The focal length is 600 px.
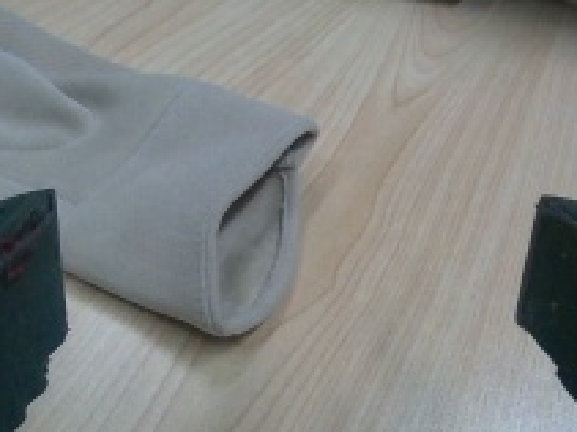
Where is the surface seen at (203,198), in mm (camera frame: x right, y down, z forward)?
(-24, -5, 162)

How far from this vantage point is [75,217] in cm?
16.9

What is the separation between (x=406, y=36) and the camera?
281mm

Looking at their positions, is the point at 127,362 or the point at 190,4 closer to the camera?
the point at 127,362

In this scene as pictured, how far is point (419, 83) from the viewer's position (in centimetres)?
25.3

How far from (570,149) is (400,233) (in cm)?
8.9

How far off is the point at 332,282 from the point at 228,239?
0.107 ft

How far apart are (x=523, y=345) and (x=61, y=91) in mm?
166

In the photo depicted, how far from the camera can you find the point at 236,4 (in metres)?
0.287

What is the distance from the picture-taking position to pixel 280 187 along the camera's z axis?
7.37 inches

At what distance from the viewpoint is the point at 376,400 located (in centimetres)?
14.4

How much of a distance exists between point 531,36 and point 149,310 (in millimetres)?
236

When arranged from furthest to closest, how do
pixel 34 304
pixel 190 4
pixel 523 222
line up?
pixel 190 4 > pixel 523 222 > pixel 34 304

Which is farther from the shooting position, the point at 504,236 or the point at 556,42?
the point at 556,42

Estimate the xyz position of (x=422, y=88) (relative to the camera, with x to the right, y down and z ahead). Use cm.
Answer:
(5.5, -5.3, 25.0)

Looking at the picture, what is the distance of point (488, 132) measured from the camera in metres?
0.232

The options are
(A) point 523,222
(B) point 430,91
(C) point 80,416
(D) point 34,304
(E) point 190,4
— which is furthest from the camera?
(E) point 190,4

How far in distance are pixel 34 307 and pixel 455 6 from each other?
0.938 ft

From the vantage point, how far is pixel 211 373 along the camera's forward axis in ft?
0.469

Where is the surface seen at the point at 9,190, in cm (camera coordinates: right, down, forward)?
(-8.4, -0.8, 17.3)

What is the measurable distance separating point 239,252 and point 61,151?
0.236 ft

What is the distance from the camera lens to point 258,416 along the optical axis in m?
0.137

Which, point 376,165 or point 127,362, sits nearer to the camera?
point 127,362
